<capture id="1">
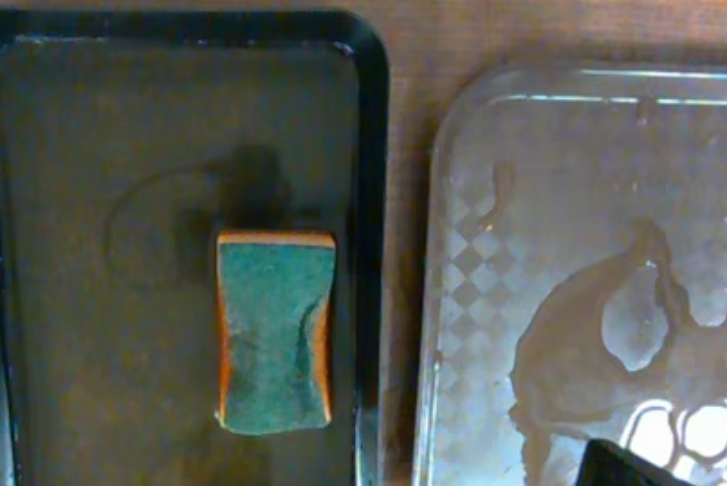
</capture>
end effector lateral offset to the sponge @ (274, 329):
left 0.8cm
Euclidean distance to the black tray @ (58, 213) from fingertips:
23.3cm
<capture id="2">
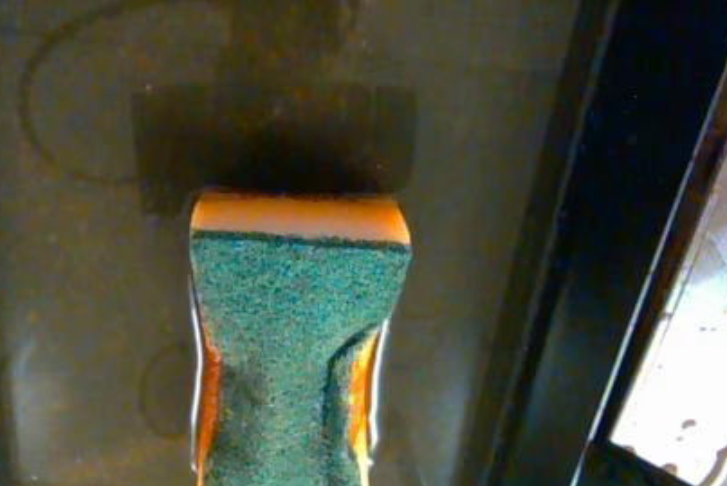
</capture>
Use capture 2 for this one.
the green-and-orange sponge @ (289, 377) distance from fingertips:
5.8cm
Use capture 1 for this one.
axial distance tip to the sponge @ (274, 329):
16.6cm
